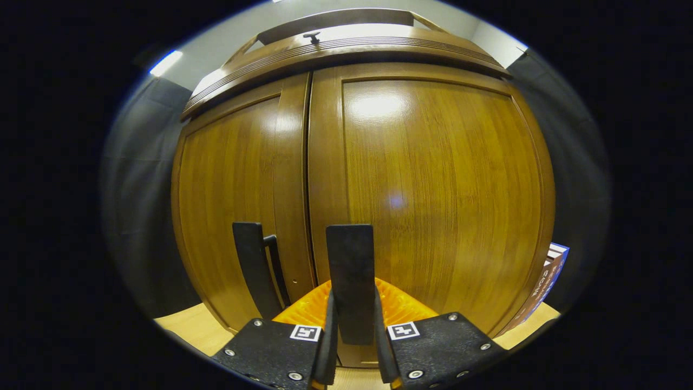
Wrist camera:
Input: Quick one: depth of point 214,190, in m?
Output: 0.173 m.
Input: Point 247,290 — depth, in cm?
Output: 16.1 cm.
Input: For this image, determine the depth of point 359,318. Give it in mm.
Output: 100 mm.
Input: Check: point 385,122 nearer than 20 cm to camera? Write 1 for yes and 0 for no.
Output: 1
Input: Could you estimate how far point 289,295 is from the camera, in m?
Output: 0.150 m.
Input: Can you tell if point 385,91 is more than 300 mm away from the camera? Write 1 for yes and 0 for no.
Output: 0
